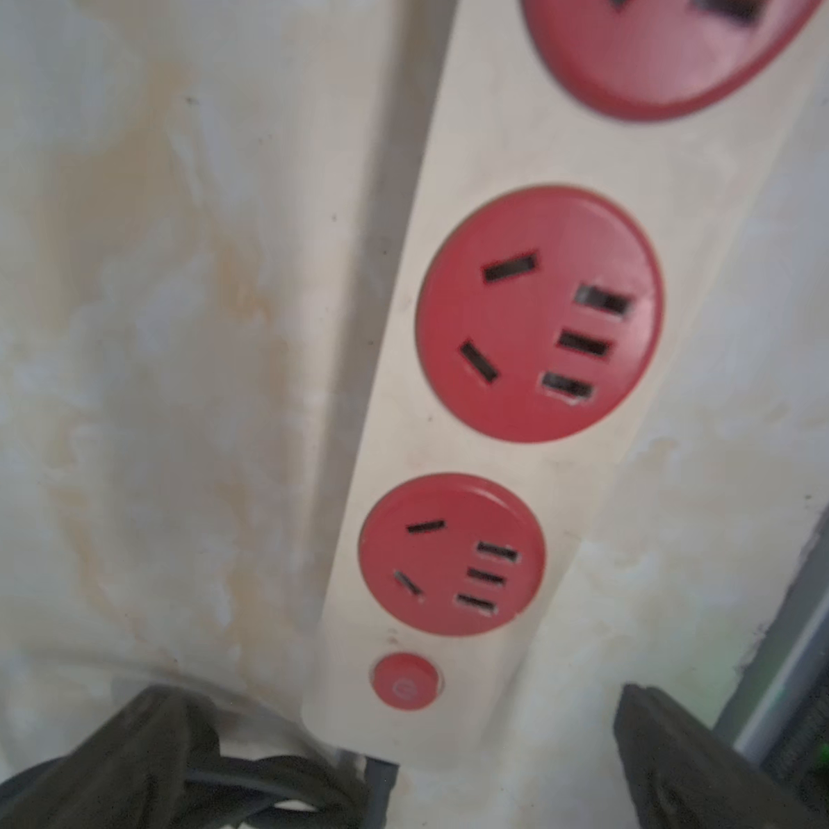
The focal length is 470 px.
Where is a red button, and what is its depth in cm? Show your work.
Position in the image: (405, 682)
Opposite edges: (382, 657), (429, 704)
Size in pixels = √((429 - 382)² + (704 - 657)²) = 66 px
Real size ≈ 1.6 cm
Depth = focal length · real size / size in pixels = 470 · 1.6 / 66 = 11.4 cm
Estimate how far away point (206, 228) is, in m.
0.096
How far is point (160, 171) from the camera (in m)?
0.092
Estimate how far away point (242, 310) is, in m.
0.104
